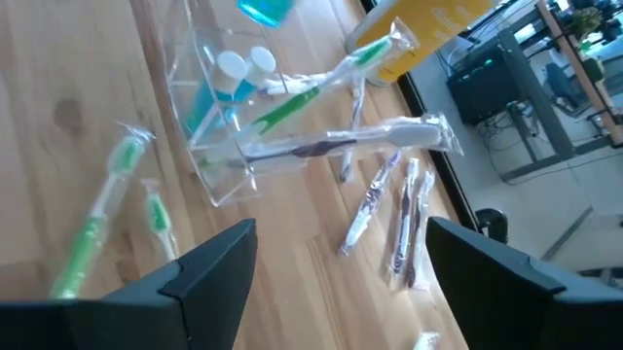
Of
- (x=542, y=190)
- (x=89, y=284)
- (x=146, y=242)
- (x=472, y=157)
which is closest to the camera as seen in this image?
(x=89, y=284)

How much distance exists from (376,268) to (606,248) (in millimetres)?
4447

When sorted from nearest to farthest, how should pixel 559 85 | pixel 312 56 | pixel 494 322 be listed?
pixel 494 322 → pixel 312 56 → pixel 559 85

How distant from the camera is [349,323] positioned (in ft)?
1.05

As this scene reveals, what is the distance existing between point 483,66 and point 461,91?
0.892 feet

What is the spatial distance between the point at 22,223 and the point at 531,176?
12.845 ft

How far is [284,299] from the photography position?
0.29 m

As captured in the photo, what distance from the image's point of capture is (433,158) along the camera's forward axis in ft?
1.70

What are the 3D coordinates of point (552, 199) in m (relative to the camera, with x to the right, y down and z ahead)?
(2.524, 0.271, 3.361)

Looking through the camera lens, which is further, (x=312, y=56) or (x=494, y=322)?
(x=312, y=56)

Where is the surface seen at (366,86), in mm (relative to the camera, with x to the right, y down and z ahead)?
(77, -140, 498)

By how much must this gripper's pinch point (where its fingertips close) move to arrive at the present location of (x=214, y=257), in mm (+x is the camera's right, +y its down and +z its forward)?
(-35, 1, -34)

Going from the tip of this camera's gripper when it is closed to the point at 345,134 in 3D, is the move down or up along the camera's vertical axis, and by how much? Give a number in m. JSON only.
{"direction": "up", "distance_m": 0.048}

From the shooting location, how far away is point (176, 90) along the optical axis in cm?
30.1

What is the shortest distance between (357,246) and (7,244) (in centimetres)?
29.5

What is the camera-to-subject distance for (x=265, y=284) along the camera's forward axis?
0.28m

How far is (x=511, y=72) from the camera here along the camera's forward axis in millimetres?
2555

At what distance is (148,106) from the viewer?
27.9 centimetres

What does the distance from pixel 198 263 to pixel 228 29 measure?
0.36 m

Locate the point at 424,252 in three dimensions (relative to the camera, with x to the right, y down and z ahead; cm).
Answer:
(14.3, 10.4, 42.2)

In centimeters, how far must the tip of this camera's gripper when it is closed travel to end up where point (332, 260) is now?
23.9

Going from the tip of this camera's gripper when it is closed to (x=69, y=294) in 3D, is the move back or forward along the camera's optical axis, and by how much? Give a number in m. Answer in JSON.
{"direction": "forward", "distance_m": 0.085}

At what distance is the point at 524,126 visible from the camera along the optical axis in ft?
10.14

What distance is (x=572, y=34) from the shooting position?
1922 millimetres

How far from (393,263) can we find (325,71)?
0.929ft

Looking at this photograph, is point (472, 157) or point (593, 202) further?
point (593, 202)

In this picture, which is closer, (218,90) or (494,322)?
(494,322)
